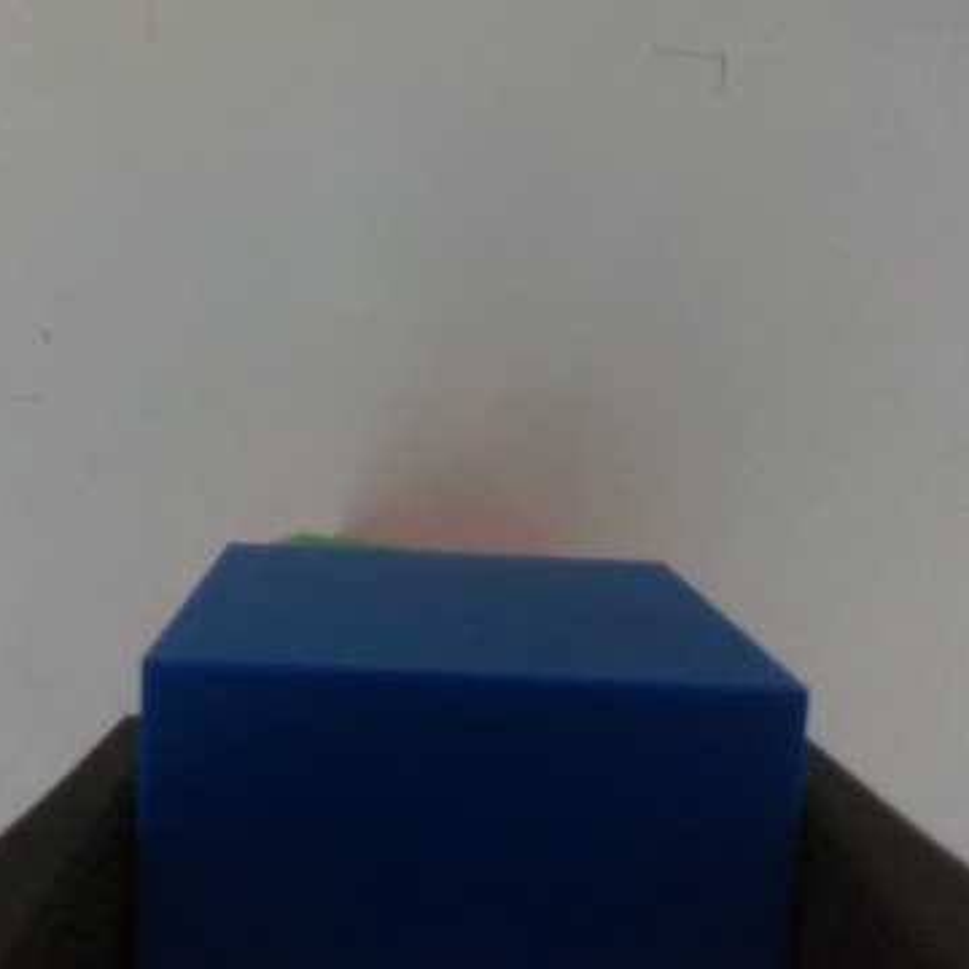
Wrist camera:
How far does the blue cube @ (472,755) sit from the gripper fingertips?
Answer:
approx. 2.2 centimeters
